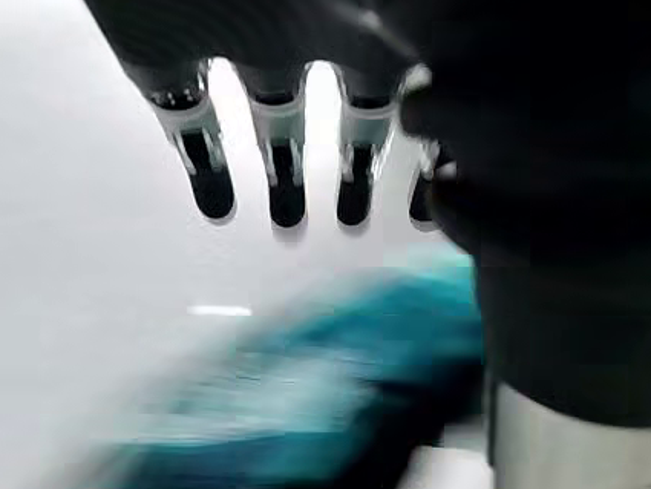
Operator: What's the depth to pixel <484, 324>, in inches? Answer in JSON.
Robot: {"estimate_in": 3.1}
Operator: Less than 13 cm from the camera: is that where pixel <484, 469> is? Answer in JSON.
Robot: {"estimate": false}
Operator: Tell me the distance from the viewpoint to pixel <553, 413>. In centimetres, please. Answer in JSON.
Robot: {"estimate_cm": 7.8}
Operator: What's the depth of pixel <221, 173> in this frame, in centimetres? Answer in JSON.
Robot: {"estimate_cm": 20.7}
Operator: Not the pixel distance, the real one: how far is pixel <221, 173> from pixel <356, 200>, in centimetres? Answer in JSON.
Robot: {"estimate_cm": 5.7}
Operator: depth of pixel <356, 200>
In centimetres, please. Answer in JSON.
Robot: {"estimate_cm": 20.3}
